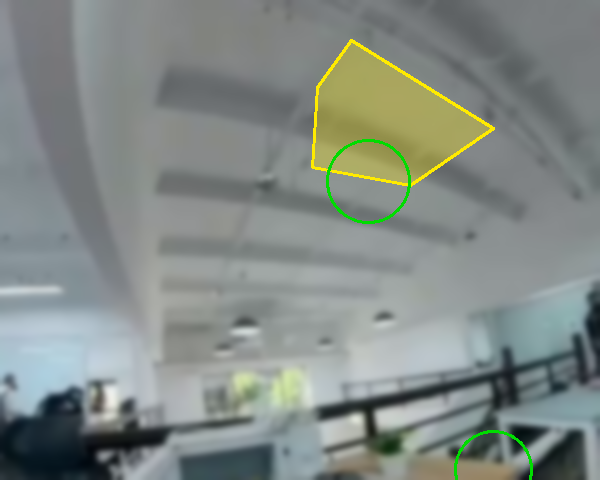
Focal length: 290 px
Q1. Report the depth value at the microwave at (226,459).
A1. Somewhere near 0.75 m.

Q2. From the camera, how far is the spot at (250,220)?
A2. I'd say 4.76 m.

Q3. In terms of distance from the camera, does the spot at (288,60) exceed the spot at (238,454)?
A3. Yep

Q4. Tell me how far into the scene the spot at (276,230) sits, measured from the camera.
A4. The depth is 5.13 m.

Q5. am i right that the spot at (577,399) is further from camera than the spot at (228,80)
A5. Nope

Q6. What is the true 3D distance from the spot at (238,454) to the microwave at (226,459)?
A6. It comes to 0.04 m.

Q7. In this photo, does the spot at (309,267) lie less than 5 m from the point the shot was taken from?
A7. Nope

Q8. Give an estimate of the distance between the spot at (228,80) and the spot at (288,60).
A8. Close to 0.54 m.

